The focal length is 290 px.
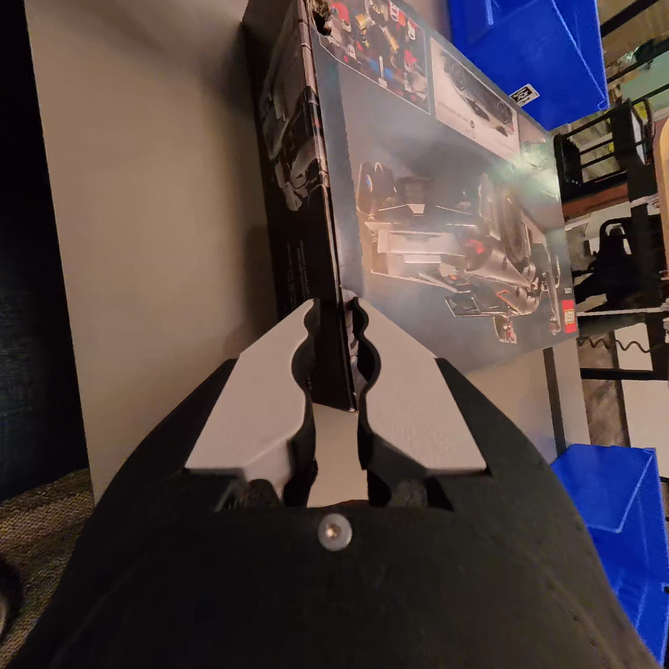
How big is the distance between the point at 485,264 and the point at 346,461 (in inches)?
7.70

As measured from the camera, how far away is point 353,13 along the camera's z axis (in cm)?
16.9

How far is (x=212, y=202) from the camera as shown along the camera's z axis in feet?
0.591

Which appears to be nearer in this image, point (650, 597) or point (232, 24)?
point (232, 24)

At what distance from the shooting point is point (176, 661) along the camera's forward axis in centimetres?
3.8

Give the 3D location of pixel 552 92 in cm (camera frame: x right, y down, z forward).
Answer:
(32.1, -35.6, 42.0)

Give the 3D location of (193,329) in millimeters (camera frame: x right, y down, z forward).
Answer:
(-81, -3, 168)

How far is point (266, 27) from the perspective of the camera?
17.3cm

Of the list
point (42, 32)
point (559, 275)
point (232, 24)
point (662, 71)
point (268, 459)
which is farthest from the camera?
point (662, 71)

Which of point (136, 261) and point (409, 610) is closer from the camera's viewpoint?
point (409, 610)

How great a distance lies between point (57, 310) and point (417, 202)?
228 millimetres

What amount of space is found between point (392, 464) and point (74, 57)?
0.763ft

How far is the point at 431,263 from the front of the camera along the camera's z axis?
19.8cm

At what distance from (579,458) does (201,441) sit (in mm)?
607

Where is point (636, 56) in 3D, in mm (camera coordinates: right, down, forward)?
(2918, -2686, 2745)

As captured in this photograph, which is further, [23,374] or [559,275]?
[559,275]

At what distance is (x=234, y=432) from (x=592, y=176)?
11.411 ft

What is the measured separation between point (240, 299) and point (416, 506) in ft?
0.523

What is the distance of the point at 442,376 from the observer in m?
0.087

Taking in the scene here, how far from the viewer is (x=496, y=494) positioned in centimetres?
5.9

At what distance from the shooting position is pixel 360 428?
0.075 m

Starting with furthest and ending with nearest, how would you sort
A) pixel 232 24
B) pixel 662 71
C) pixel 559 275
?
pixel 662 71, pixel 559 275, pixel 232 24

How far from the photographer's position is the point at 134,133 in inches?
6.21
